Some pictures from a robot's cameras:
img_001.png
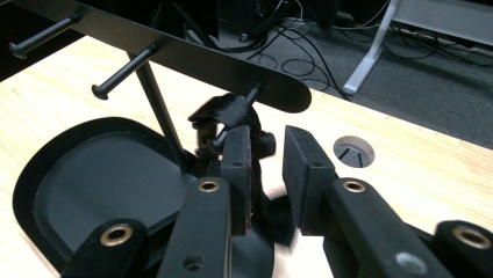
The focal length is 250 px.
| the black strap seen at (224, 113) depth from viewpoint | 11.2 centimeters |
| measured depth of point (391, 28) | 170.5 centimeters |
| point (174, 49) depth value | 13.2 centimeters |
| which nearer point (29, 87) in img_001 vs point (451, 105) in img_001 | point (29, 87) in img_001 |
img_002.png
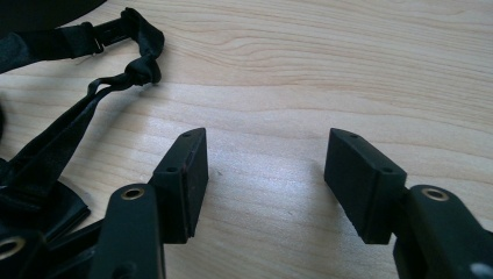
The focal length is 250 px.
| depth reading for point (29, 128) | 12.0 centimeters |
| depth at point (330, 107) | 12.7 centimeters |
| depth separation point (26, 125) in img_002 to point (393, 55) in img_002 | 2.5 centimeters |
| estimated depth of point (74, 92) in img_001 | 40.1 centimeters |
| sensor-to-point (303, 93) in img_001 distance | 11.4 centimeters |
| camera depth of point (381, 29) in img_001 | 132.5 centimeters |
